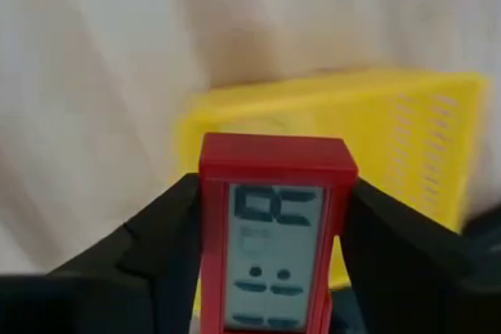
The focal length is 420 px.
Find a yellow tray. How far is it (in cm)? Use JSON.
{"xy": [401, 112], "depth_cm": 25.5}
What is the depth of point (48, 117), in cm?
20.8
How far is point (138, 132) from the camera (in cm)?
22.3
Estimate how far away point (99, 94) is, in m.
0.210
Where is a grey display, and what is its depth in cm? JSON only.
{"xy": [274, 210], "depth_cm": 9.5}
